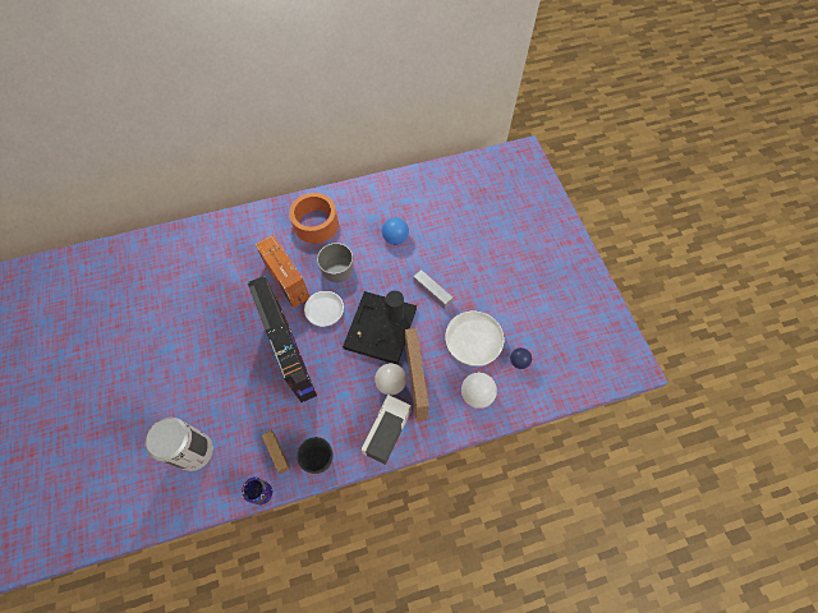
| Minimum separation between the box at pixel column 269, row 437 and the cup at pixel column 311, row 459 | 22 mm |
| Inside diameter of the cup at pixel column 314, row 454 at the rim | 52 mm |
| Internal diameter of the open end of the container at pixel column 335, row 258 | 67 mm |
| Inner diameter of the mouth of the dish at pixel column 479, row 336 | 108 mm |
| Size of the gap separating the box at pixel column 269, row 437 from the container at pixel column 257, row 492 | 23 mm |
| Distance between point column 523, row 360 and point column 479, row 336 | 99 mm |
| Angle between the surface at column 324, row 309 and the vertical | 90° |
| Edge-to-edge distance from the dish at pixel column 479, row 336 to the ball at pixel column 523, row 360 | 19 mm |
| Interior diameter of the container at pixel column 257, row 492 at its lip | 30 mm |
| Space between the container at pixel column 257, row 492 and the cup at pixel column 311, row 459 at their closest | 60 mm |
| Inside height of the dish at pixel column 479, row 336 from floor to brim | 13 mm |
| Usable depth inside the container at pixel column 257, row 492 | 49 mm |
